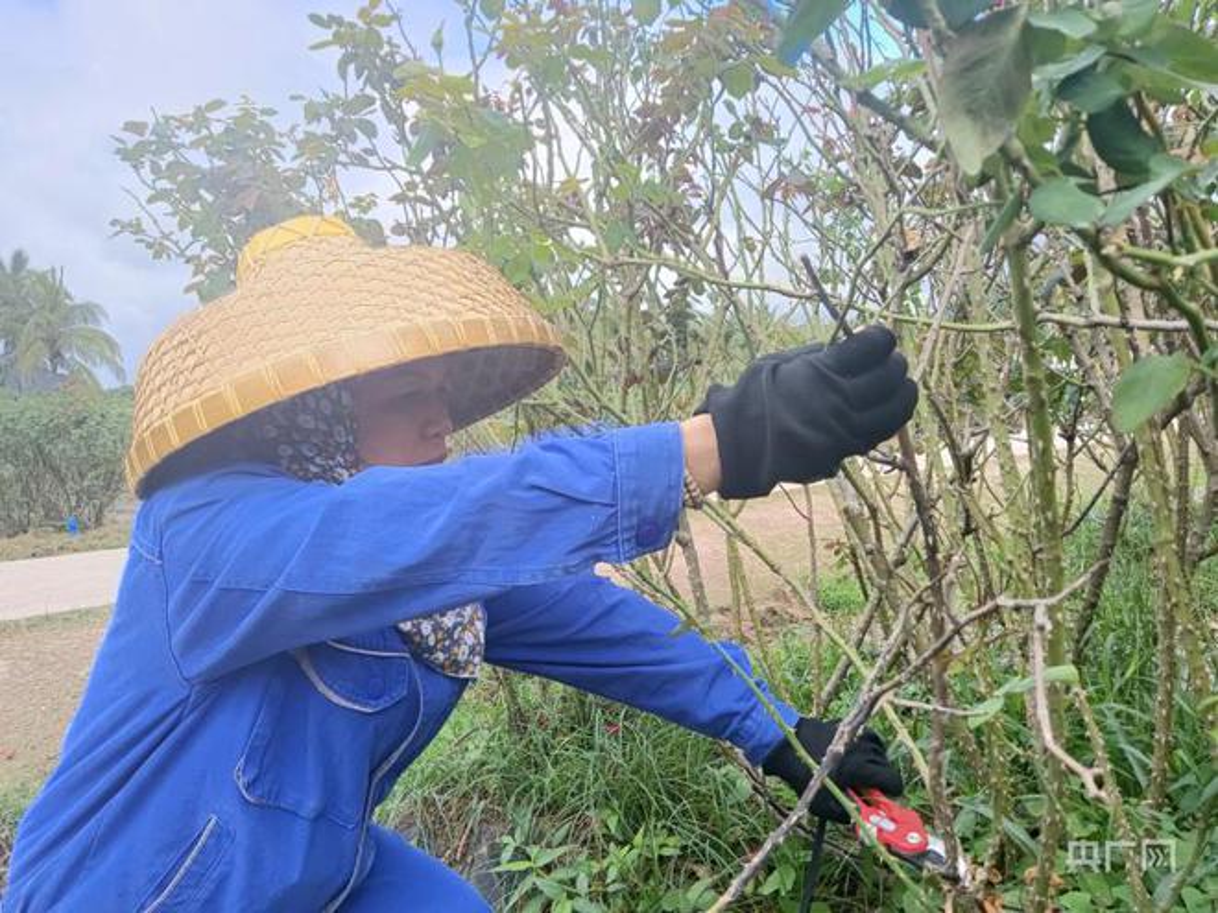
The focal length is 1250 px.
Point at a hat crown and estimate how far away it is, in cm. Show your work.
Location: (286, 240)
Edge pixels: (237, 260), (342, 220)
Apparent span = √((342 − 237)² + (260 − 220)²) = 112 px
Real span ≈ 12.7 cm
Distance = focal length × real span ÷ apparent span = 1250 × 12.7 ÷ 112 = 141.7 cm
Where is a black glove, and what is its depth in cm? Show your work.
Location: (809, 412)
Edge pixels: (720, 454), (907, 364)
Apparent span = √((907 − 720)² + (454 − 364)²) = 208 px
Real span ≈ 16.5 cm
Distance = focal length × real span ÷ apparent span = 1250 × 16.5 ÷ 208 = 99.2 cm
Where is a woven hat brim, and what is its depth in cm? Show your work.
Location: (344, 358)
Edge pixels: (133, 443), (558, 336)
Apparent span = √((558 − 133)² + (443 − 336)²) = 438 px
Real span ≈ 40.9 cm
Distance = focal length × real span ÷ apparent span = 1250 × 40.9 ÷ 438 = 116.7 cm
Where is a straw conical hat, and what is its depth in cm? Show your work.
Location: (334, 334)
Edge pixels: (139, 371), (526, 301)
Apparent span = √((526 − 139)² + (371 − 301)²) = 393 px
Real span ≈ 38.0 cm
Distance = focal length × real span ÷ apparent span = 1250 × 38.0 ÷ 393 = 120.9 cm
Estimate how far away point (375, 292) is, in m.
1.209
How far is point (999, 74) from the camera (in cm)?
66.8
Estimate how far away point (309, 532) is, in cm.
102.9
